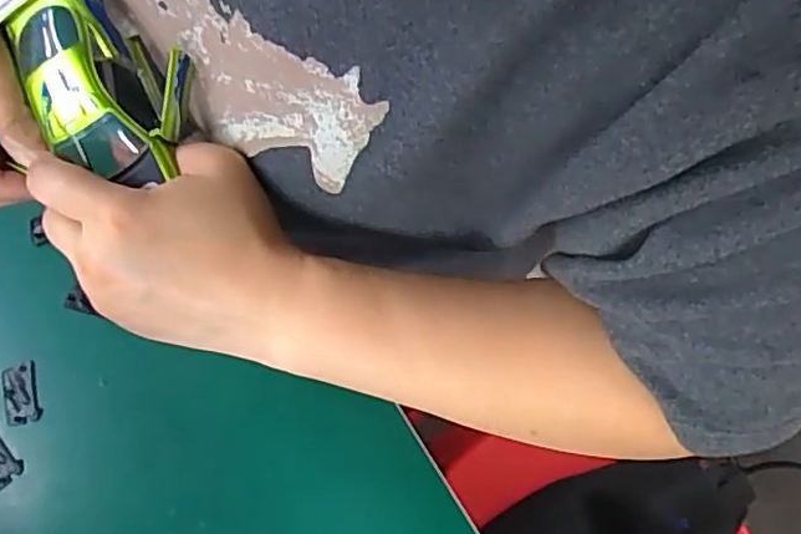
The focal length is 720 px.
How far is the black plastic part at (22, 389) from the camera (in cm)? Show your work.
Edges: (16, 364), (26, 424)
True size ~ 3.5 cm
Size in pixels = sqrt((26 - 16)**2 + (424 - 364)**2) = 61 px
Distance from the camera = focal length * true size / size in pixels = 720 * 3.5 / 61 = 41.3 cm
